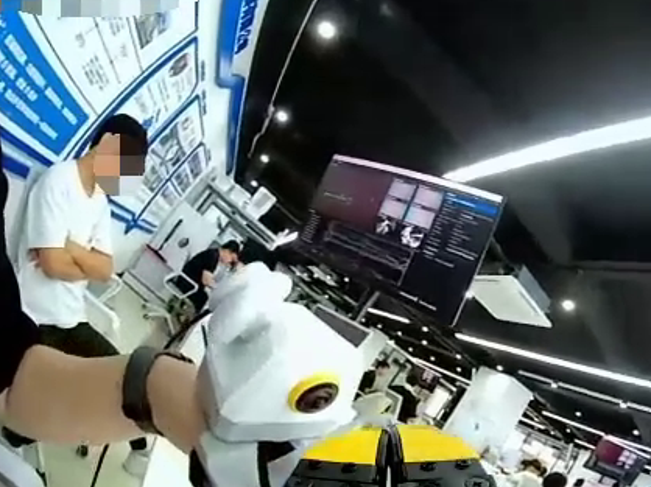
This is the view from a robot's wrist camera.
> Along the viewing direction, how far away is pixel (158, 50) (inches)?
It's about 54.4 inches away.
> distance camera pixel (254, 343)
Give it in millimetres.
138 millimetres.
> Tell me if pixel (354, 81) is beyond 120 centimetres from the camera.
Yes
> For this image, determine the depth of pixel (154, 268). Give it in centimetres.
Approximately 398.5 centimetres.
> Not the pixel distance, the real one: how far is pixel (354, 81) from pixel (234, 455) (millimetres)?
Best guess: 3215 millimetres.
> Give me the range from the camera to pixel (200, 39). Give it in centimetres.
Depth: 167.7 centimetres.
